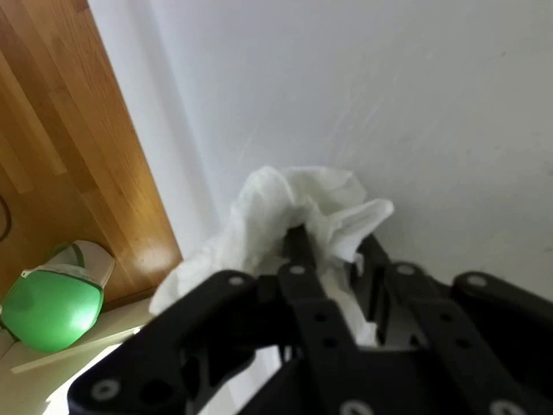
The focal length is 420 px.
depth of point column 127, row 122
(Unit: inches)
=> The depth is 45.7 inches.
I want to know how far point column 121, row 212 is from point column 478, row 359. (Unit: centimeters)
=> Close to 128.5 centimeters.
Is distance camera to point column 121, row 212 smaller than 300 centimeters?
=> Yes.
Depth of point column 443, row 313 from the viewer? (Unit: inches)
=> Approximately 4.0 inches.
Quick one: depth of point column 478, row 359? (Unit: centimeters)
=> Around 8.6 centimeters.
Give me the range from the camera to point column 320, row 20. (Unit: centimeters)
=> It's roughly 14.5 centimeters from the lens.
